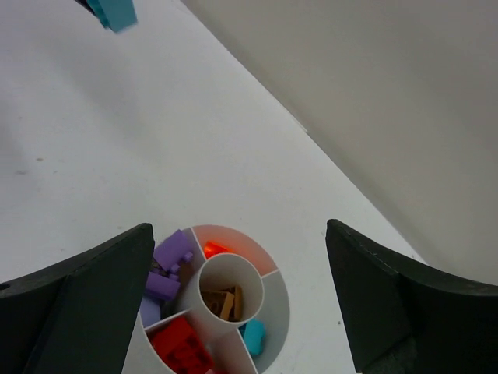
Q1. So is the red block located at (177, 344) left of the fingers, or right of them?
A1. My answer: left.

